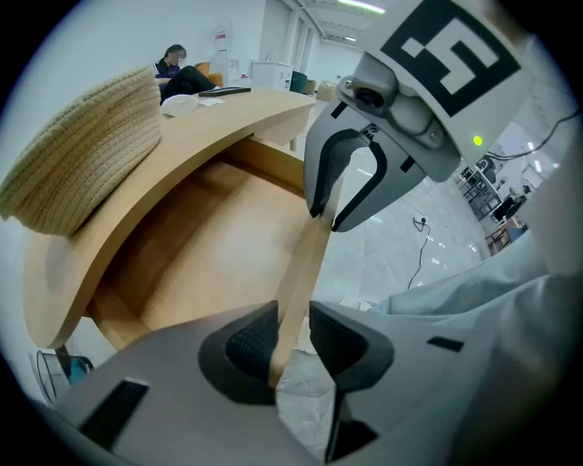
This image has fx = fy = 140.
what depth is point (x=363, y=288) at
Estimated at 534mm.
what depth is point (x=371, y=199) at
Estimated at 104mm.
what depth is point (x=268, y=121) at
Estimated at 196mm.
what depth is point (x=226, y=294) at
Estimated at 154mm.
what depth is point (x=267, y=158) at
Estimated at 226mm.
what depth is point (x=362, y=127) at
Estimated at 80mm.
